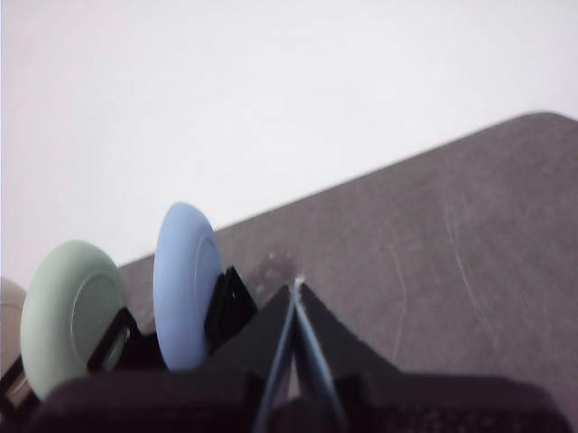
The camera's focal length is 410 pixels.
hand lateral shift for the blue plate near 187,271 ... 10.7cm to the left
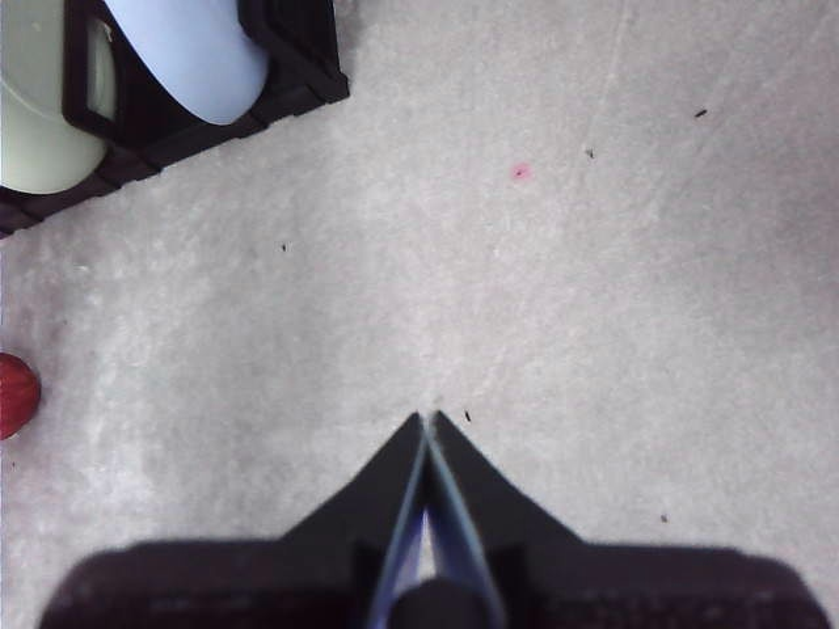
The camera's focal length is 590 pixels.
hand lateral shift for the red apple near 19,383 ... 31.0cm to the left
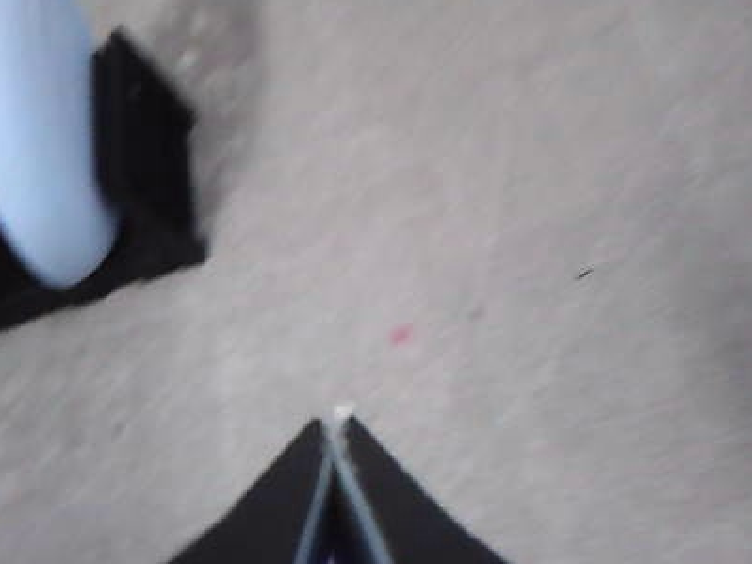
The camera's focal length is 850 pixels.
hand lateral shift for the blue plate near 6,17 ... 13.7cm to the left
